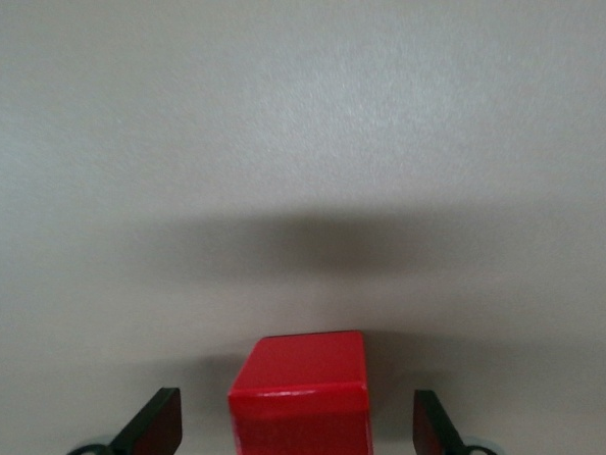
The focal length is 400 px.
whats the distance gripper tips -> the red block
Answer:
That's about 3.1 cm.
